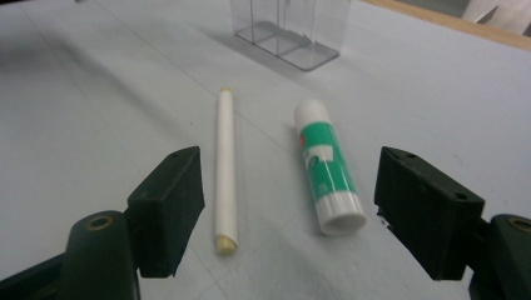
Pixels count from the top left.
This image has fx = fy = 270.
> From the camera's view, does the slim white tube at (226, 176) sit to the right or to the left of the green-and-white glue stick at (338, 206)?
left
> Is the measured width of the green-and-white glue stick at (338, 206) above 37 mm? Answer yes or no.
no
